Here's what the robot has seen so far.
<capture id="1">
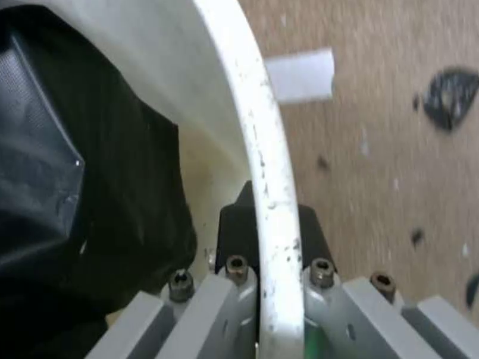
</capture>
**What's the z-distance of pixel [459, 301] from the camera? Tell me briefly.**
About 0.31 m.

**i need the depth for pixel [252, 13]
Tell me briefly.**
0.42 m.

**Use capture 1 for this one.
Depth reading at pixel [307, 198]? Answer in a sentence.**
It's about 0.36 m away.

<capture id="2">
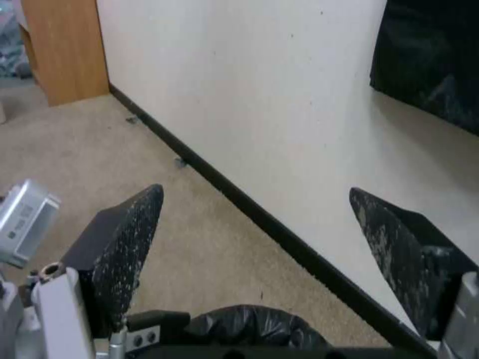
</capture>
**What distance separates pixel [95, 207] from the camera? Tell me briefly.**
Roughly 0.77 m from the viewpoint.

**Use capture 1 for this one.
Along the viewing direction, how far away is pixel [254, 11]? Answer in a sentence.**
That's 0.42 m.

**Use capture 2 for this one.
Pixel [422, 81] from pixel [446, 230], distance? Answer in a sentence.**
They're about 0.21 m apart.

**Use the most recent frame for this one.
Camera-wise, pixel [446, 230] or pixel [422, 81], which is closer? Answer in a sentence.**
That's pixel [422, 81].

